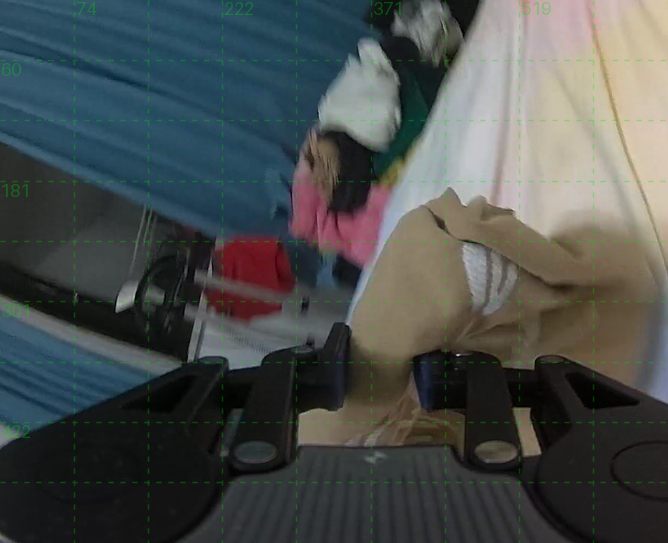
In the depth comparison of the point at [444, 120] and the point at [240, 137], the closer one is the point at [444, 120].
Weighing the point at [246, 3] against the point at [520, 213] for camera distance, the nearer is the point at [520, 213].
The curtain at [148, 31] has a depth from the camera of 122 cm.
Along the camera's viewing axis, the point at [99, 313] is 178 cm out.
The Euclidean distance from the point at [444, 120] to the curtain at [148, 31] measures 126 cm.
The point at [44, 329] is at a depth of 157 cm.
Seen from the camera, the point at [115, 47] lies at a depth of 121 cm.
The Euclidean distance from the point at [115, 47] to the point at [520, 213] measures 152 cm.
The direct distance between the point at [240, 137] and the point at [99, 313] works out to 113 cm.
